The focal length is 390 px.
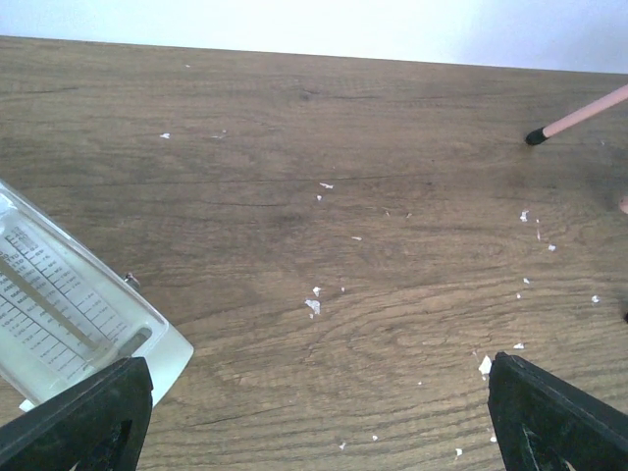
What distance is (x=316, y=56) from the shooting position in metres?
0.54

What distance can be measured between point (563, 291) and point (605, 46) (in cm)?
46.8

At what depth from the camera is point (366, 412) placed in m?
0.30

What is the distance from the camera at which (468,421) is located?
313 millimetres

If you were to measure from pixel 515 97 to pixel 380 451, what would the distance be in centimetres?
52.9

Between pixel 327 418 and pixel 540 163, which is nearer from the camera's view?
pixel 327 418

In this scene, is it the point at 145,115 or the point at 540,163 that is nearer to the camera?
the point at 145,115

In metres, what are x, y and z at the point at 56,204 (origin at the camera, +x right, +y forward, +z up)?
(-0.244, 0.354, 0.032)

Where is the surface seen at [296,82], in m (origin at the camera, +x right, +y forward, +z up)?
(-0.028, 0.504, 0.205)

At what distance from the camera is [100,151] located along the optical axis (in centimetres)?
39.4

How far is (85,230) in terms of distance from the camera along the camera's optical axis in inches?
13.62

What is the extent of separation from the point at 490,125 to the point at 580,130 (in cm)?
14.9

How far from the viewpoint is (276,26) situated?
19.78 inches

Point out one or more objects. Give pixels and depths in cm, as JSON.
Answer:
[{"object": "white metronome", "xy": [69, 305], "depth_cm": 18.5}]

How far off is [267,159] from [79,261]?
27.6 centimetres

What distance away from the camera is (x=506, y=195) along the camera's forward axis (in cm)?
45.8

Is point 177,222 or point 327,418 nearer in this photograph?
point 327,418

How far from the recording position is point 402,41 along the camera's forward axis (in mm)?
549
